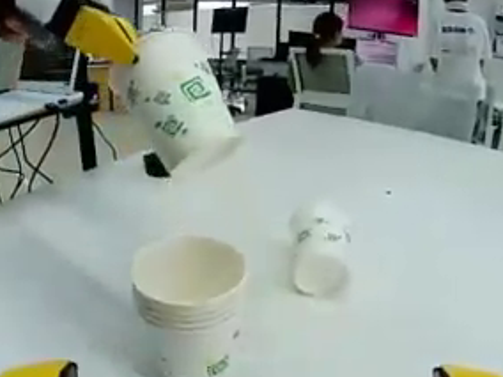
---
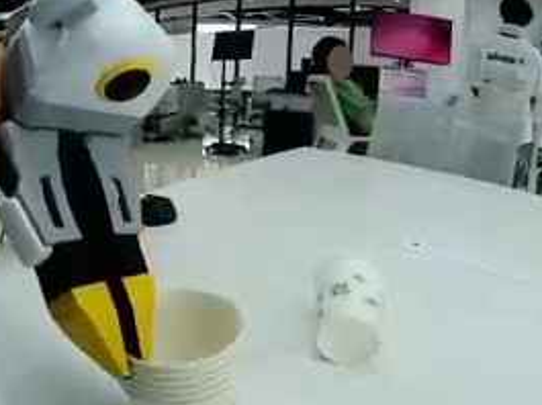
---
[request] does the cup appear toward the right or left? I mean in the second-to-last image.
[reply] left
